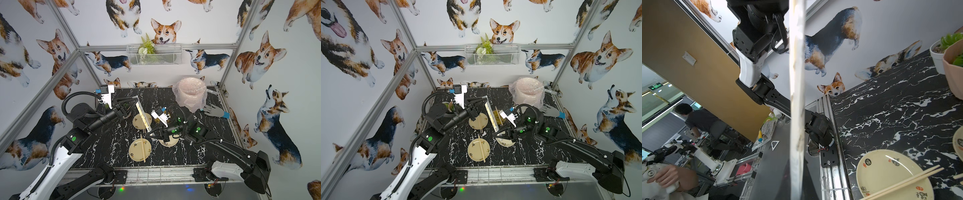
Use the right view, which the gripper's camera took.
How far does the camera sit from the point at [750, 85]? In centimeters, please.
Depth: 35.3 centimeters.
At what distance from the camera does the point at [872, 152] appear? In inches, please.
About 13.6 inches.
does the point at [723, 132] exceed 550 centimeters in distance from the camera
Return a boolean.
false
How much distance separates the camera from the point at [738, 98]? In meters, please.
Approximately 0.961 meters.
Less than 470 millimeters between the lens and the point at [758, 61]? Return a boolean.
true
